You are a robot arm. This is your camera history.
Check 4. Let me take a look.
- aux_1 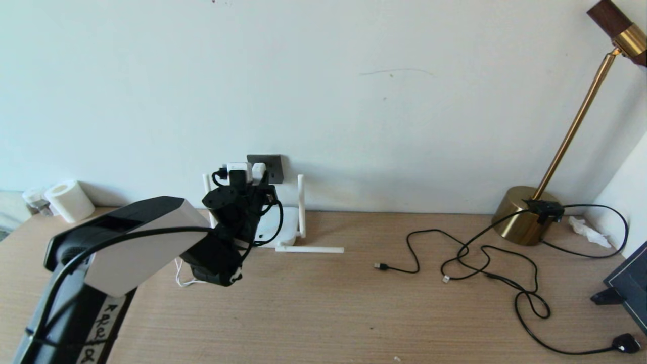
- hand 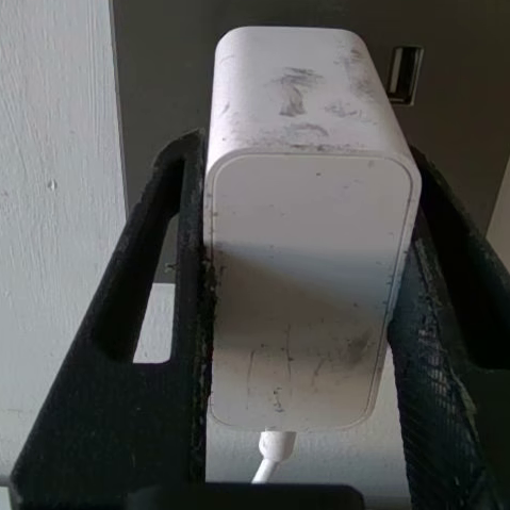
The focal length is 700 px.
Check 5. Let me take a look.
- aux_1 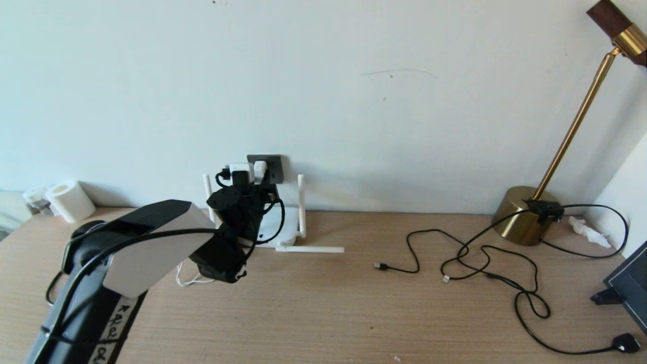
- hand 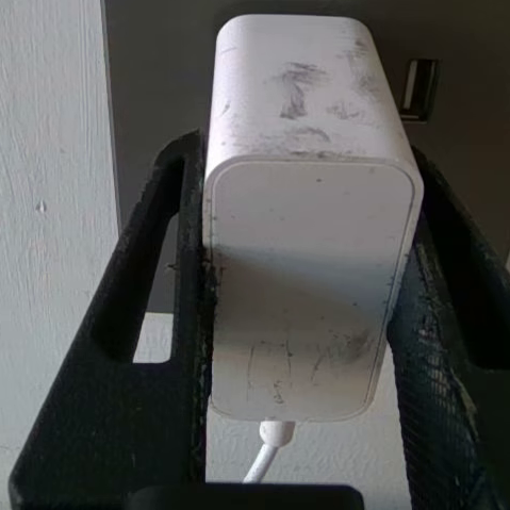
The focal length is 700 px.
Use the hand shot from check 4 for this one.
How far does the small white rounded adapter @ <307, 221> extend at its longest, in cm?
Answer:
Maybe 7.1 cm.
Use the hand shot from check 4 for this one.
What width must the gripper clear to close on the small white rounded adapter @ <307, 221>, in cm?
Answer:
About 2.9 cm.
